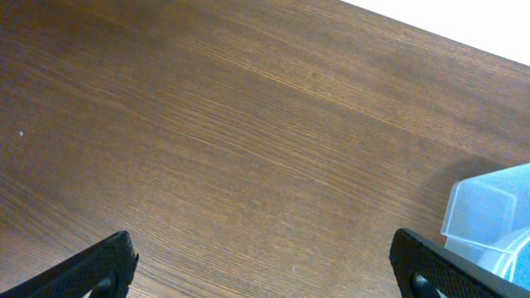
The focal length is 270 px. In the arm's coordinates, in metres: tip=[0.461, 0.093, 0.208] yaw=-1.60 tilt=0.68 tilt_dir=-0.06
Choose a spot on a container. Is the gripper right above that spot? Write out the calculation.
Container: at (486, 220)
Going straight down, the gripper lands at: (260, 222)
Gap right in the image ≈ 0.260 m
Gap up in the image ≈ 0.004 m
Image right, in the arm's axes = (cos(yaw), sin(yaw)) = (cos(-1.60), sin(-1.60)) = (-0.029, -1.000)
Image up, in the arm's axes = (-sin(yaw), cos(yaw)) = (1.000, -0.029)
Move = gap right × image right + gap up × image up = 0.260 × (-0.029, -1.000) + 0.004 × (1.000, -0.029) = (-0.004, -0.260) m
Target = tip + move = (0.461, 0.093) + (-0.004, -0.260) = (0.457, -0.167) m
Distance to move = √((-0.004)² + (-0.260)²) = 0.260 m
Lined up (within 0.02 m)? 0.260 ≥ 0.02, so no
